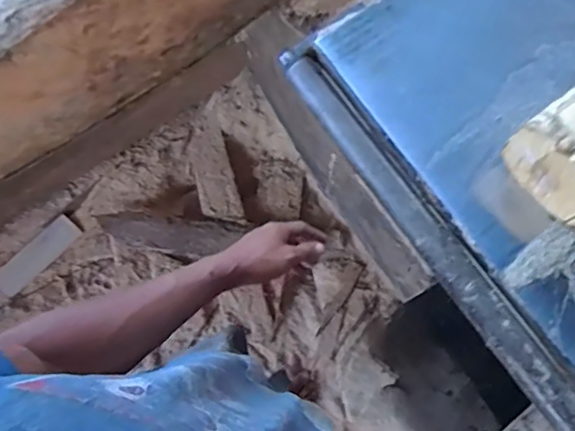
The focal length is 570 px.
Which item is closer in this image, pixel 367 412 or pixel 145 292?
pixel 145 292

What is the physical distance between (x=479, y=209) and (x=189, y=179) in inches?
37.03

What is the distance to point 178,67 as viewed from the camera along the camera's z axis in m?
0.860

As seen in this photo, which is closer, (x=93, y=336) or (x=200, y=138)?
(x=93, y=336)

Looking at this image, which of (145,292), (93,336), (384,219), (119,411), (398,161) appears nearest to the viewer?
(119,411)

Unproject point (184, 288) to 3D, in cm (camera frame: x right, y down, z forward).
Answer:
(-10.2, 7.3, 56.9)

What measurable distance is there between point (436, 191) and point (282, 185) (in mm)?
799

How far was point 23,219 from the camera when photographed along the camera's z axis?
1.475m

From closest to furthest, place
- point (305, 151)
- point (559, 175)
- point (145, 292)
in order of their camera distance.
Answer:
point (145, 292) → point (559, 175) → point (305, 151)

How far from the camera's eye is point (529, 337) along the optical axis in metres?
0.684

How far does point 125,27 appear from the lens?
769 mm

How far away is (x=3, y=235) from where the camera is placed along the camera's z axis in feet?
4.815

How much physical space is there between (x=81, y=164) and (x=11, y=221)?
24.7 centimetres

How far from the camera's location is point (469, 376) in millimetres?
1511

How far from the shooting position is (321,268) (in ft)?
4.778

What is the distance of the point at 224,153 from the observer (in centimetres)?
149.4

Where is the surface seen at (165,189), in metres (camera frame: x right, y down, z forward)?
(-0.321, -0.070, 1.518)

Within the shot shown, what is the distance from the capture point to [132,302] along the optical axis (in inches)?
21.30

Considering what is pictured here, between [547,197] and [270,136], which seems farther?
[270,136]

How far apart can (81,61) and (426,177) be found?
0.484m

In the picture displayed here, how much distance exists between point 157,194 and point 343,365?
65.3cm

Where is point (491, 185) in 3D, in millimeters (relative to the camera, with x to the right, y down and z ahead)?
(267, -39, 744)

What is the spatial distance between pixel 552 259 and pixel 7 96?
726 mm
